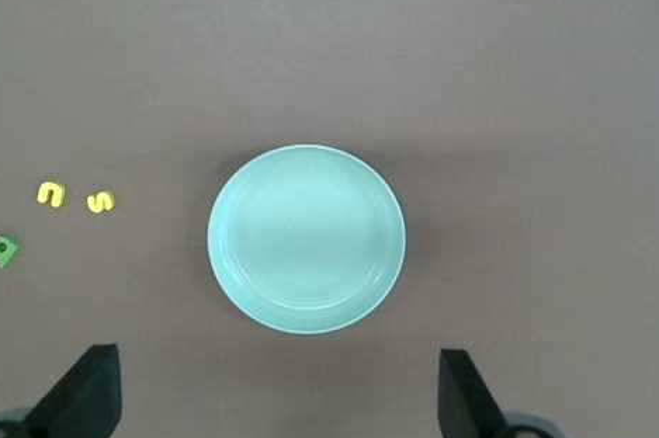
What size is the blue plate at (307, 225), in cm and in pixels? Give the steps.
Physical size ≈ 19.8 cm
Opposite edges: (208, 239), (405, 239)
Size in pixels = 405 - 208 = 197 px
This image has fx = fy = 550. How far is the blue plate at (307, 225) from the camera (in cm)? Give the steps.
Depth = focal length · physical size / size in pixels = 550 · 19.8 / 197 = 55.3 cm
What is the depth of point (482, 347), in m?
0.59
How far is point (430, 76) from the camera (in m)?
0.54
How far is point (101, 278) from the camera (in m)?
0.58
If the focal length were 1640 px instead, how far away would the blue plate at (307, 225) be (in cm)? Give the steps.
Depth = focal length · physical size / size in pixels = 1640 · 19.8 / 197 = 164.8 cm
